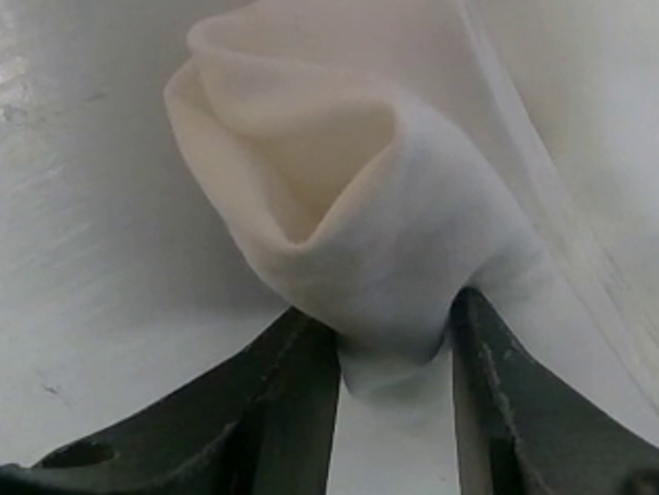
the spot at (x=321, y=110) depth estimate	126 millimeters.
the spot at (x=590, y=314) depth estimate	164 millimeters.
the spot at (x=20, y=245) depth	133 millimeters.
